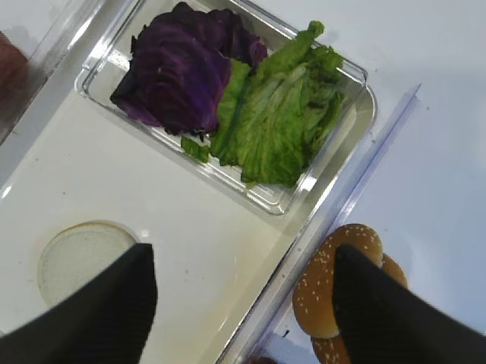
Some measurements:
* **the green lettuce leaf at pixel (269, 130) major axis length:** 8.7 cm
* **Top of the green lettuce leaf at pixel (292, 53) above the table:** 6.6 cm
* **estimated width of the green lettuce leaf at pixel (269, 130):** 5.6 cm
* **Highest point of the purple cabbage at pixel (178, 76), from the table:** 4.5 cm
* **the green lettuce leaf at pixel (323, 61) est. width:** 2.7 cm
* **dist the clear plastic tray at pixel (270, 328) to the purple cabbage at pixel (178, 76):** 23.0 cm
